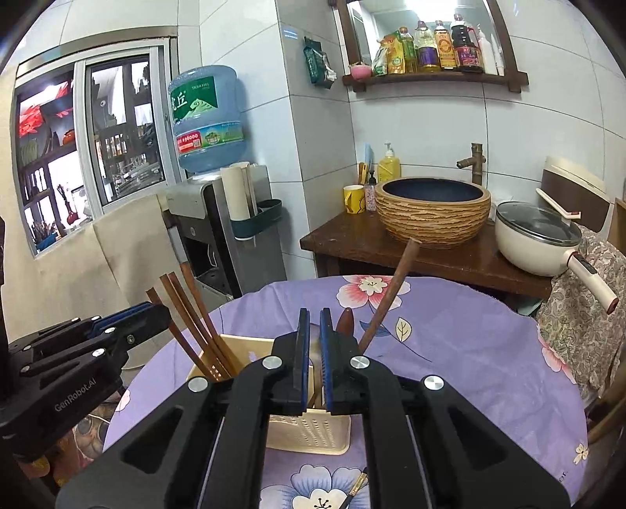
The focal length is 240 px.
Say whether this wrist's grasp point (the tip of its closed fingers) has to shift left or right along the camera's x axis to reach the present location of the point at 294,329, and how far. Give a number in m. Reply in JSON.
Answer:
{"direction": "left", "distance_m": 0.034}

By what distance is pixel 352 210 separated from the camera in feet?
3.17

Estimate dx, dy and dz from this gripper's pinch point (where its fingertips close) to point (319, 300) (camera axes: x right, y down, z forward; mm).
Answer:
(13, 61, 357)

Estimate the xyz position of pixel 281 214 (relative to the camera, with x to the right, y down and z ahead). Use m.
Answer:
(-0.109, -0.134, 0.830)

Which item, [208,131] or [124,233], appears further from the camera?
[124,233]

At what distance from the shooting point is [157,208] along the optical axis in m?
0.83

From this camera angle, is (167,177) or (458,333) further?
(167,177)

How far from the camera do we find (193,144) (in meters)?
0.66

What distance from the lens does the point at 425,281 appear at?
0.49 m

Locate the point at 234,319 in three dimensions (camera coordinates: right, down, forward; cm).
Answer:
(-15.7, 13.4, 45.7)

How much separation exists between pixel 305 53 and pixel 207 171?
555 millimetres

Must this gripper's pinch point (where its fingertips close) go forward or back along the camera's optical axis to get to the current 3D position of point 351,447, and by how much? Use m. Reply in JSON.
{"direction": "forward", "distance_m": 0.091}

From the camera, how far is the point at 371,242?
2.330ft

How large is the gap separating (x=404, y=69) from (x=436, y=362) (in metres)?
0.92

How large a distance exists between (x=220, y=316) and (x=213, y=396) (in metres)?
0.45

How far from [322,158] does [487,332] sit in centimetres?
76.1

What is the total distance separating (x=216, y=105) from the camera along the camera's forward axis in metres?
0.63

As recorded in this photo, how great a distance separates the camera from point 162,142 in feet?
2.62

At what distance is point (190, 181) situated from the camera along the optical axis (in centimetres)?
76.4

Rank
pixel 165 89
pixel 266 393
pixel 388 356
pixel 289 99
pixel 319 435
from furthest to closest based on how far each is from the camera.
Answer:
pixel 165 89 > pixel 289 99 > pixel 388 356 > pixel 319 435 > pixel 266 393

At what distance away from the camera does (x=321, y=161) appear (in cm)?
84.2

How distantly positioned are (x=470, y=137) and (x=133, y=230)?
1.35 metres

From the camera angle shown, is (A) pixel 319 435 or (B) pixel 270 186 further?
(B) pixel 270 186

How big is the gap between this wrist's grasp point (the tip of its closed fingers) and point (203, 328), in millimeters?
134

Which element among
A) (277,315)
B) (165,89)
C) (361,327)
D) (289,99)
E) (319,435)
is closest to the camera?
(319,435)

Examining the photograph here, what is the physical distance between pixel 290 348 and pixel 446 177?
3.238 feet

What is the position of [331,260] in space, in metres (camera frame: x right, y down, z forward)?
(0.063, 0.026, 0.797)
